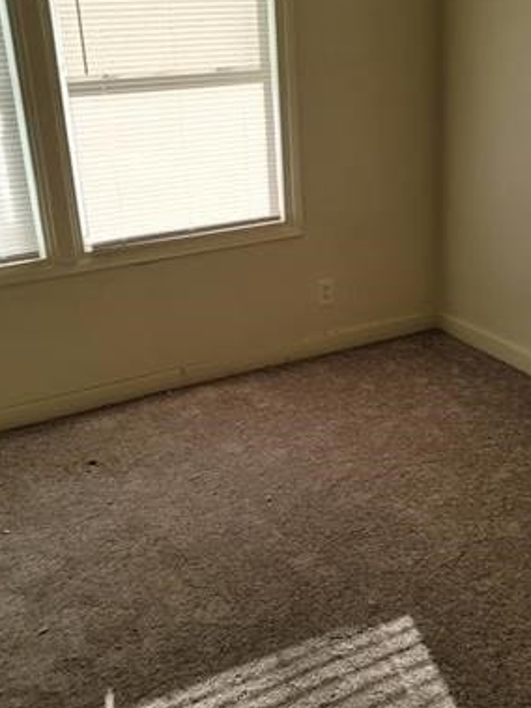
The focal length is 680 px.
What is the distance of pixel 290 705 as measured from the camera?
1.59 metres

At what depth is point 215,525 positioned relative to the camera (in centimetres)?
219

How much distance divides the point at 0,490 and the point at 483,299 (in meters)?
2.19

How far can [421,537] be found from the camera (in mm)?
2055

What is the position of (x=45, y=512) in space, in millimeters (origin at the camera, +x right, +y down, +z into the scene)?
(-721, 516, 2309)

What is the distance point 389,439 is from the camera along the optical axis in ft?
8.38

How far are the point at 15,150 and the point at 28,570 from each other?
148 centimetres

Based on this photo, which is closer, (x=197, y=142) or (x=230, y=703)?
(x=230, y=703)

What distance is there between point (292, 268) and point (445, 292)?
0.86 meters

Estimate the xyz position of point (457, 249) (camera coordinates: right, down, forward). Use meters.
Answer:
(0.93, -0.51, 3.25)

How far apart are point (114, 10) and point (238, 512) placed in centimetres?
187

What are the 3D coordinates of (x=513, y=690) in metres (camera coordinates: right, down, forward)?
(0.55, 0.74, 1.58)

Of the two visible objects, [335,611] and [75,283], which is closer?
[335,611]

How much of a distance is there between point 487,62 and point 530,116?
35 cm

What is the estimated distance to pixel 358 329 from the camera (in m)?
3.35

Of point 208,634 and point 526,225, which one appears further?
point 526,225

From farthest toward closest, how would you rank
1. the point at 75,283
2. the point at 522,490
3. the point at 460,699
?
the point at 75,283 > the point at 522,490 > the point at 460,699

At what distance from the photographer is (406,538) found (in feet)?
6.73

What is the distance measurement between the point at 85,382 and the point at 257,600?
1.36 meters

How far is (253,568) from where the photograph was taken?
200 cm

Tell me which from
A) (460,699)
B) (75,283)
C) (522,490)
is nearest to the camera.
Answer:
(460,699)

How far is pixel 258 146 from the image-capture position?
2.87m

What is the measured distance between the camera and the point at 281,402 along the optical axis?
289 centimetres
